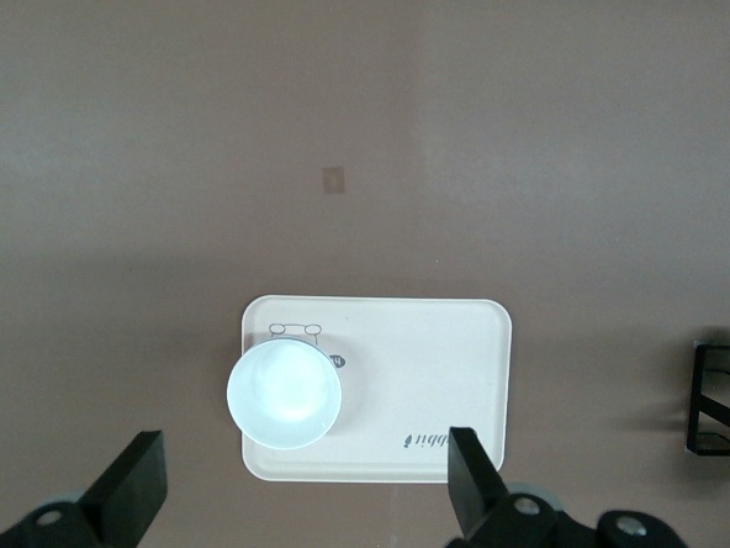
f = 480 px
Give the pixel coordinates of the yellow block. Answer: The camera can't see the yellow block from here.
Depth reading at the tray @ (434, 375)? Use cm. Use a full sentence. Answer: The picture puts the tray @ (434, 375) at a depth of 55.6 centimetres.
